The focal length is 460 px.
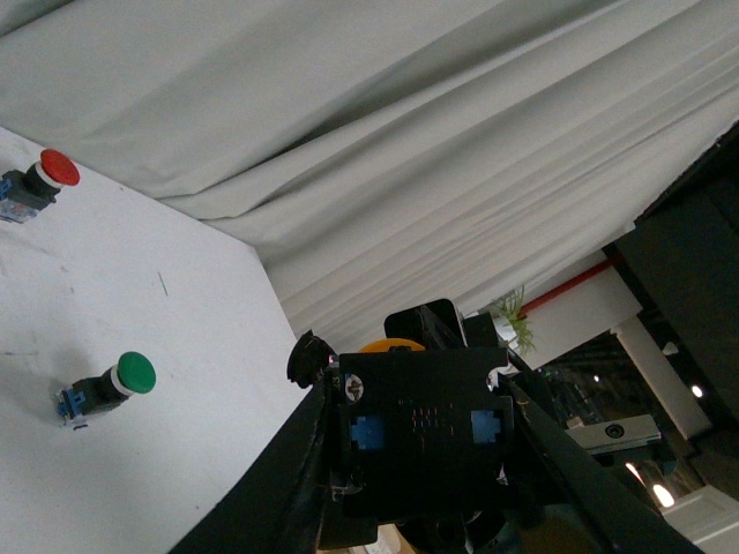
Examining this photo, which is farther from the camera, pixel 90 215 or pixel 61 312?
pixel 90 215

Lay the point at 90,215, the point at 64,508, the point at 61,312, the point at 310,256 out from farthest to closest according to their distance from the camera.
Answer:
the point at 310,256, the point at 90,215, the point at 61,312, the point at 64,508

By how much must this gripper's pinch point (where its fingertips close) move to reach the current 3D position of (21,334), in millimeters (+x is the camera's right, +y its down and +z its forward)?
(-302, 21, 282)

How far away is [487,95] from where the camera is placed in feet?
2.441

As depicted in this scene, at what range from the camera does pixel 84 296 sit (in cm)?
47.2

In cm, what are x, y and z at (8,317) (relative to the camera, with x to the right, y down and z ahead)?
(-30.1, 2.9, 38.0)

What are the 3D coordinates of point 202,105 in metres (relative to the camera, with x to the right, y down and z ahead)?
(-0.203, -0.216, 0.555)

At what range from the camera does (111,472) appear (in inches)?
15.53

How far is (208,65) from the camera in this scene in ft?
1.657

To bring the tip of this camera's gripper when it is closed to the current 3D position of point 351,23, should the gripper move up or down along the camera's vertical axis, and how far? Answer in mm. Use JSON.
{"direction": "up", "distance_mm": 325}

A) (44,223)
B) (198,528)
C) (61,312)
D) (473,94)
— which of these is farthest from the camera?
(473,94)

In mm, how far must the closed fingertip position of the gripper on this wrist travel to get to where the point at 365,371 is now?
17

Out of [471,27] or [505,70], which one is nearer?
[471,27]

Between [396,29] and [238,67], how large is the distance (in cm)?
20.0

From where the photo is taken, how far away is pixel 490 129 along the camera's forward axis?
90.2 centimetres

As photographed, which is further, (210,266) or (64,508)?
(210,266)

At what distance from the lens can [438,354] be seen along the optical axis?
0.090 m

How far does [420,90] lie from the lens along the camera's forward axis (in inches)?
26.97

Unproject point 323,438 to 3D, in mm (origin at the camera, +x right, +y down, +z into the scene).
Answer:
(-8, 28, 82)

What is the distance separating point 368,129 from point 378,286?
67.5 cm

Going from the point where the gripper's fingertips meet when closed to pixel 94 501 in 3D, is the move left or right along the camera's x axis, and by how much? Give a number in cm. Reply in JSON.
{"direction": "left", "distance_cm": 23.1}

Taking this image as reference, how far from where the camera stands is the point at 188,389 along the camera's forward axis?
0.552 meters

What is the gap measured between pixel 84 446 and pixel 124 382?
2.89 inches

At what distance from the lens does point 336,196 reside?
0.858m

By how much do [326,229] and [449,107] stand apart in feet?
1.226

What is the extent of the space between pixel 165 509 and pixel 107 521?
2.52 inches

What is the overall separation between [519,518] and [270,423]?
65.2cm
